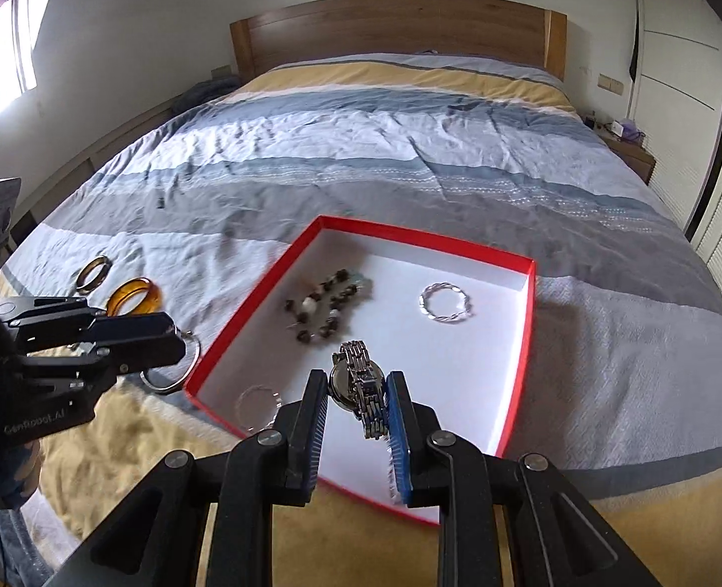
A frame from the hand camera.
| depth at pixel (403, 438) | 8 cm |
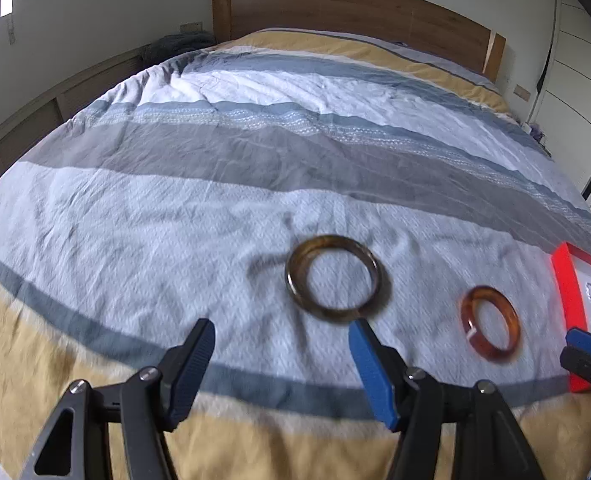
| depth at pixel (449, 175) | 33 cm |
